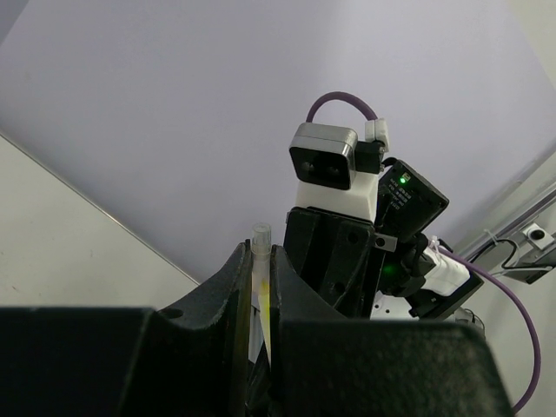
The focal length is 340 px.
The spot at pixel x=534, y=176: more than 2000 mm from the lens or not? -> No
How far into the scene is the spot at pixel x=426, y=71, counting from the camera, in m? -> Around 0.698 m.
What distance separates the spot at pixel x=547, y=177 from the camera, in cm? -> About 78.7 cm from the camera.
